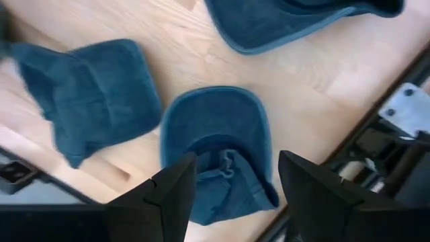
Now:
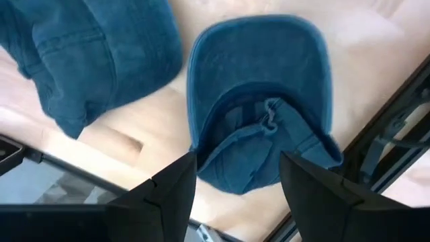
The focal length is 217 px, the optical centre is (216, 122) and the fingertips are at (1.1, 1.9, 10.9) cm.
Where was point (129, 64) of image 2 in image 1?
[121, 117]
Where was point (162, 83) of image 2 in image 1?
[147, 129]
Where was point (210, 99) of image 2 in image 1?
[181, 146]
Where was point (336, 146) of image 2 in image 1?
[275, 192]
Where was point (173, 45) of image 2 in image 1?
[153, 106]
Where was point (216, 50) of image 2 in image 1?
[187, 110]
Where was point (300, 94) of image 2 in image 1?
[251, 148]
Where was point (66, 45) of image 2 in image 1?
[76, 104]
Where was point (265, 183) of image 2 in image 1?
[228, 217]
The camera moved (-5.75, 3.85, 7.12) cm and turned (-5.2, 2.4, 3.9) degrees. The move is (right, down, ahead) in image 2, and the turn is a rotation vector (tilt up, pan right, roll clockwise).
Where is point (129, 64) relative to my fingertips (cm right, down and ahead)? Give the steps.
In image 1: (121, 117)
Lens distortion: small
With the camera's turn undone = (121, 117) rotated by (5.2, -2.4, -3.9) degrees = (109, 104)
Disparity in y = 104 - 64 = 40 px
Pixels from centre = 104 - 122 = -18 px
Depth = (focal length × move down - pixels from centre × move ahead) / disparity = (217 × 3.85 - (-18) × 7.12) / 40 = (835.45 - (-128.16)) / 40 = 963.61 / 40 = 24.1 cm
Right of the camera = (x - centre x) × depth / focal length = (129 - 216) × 24.1 / 217 = -9.7 cm
Down from the camera = (y - centre y) × depth / focal length = (64 - 122) × 24.1 / 217 = -6.4 cm
From the fingertips = (right, down, depth) - fingertips = (-9.7, -6.4, 24.1) - (1.1, 1.9, 10.9) = (-10.8, -8.3, 13.2) cm
Is that point where the fingertips would close? no
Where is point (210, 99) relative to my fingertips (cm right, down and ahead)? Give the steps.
In image 1: (181, 146)
Lens distortion: small
With the camera's turn undone = (181, 146) rotated by (5.2, -2.4, -3.9) degrees = (173, 129)
Disparity in x = 173 - 210 = -37 px
Pixels from centre = 173 - 216 = -43 px
Depth = (focal length × move right - pixels from centre × move ahead) / disparity = (217 × (-5.75) - (-43) × 7.12) / (-37) = (-1247.75 - (-306.16)) / (-37) = -941.59 / (-37) = 25.4 cm
Right of the camera = (x - centre x) × depth / focal length = (210 - 216) × 25.4 / 217 = -0.7 cm
Down from the camera = (y - centre y) × depth / focal length = (99 - 122) × 25.4 / 217 = -2.7 cm
From the fingertips = (right, down, depth) - fingertips = (-0.7, -2.7, 25.4) - (1.1, 1.9, 10.9) = (-1.8, -4.6, 14.5) cm
Is that point where the fingertips would close? no
